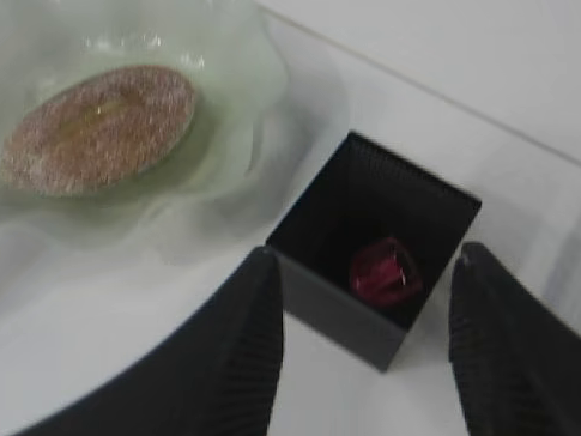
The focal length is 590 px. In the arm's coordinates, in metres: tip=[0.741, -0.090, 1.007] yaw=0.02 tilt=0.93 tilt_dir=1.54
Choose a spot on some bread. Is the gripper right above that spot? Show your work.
Bread: pixel (113, 125)
Where the gripper would land: (329, 387)
Offset right in the image ≈ -0.123 m
Offset up in the image ≈ 0.130 m
Image right, in the arm's axes = (cos(yaw), sin(yaw)) = (cos(0.02), sin(0.02)) = (1.000, 0.020)
Image up, in the arm's axes = (-sin(yaw), cos(yaw)) = (-0.020, 1.000)
Move = offset right × image right + offset up × image up = -0.123 × (1.000, 0.020) + 0.130 × (-0.020, 1.000) = (-0.126, 0.128) m
Goal = tip + move = (0.741, -0.090) + (-0.126, 0.128) = (0.615, 0.038) m
Length of the move = √((-0.126)² + 0.128²) = 0.180 m
Lined up (within 0.02 m)? 0.180 ≥ 0.02, so no
